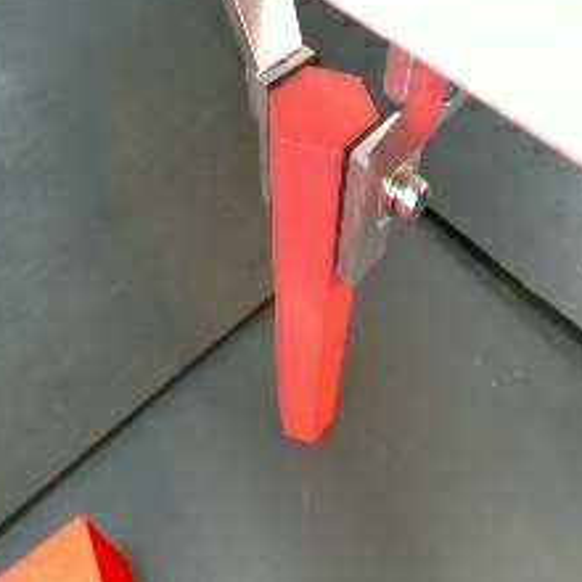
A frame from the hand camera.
How far away from the viewer does the surface at (167,67) sit in cm? Tell me briefly.
About 24.2 cm.
How far away from the viewer does the surface at (358,480) sit in cm? Tell me briefly.
About 22.0 cm.
How far away from the viewer does the surface at (379,506) sit in cm? Tell me briefly.
About 21.2 cm.
How far away from the viewer does the surface at (3,345) sit in cm? Tell me briefly.
About 20.7 cm.
How far away from the viewer does the surface at (165,496) sit in cm? Tell me briefly.
About 21.9 cm.
How far away from the viewer does the surface at (390,562) sit in cm? Tell me briefly.
About 19.9 cm.
The surface at (392,160) — depth in cm? Tell me briefly.
Somewhere near 12.6 cm.
Between the surface at (358,480) and the surface at (390,562), how far is it in cm? Tell me briefly.
Estimated: 3.4 cm.
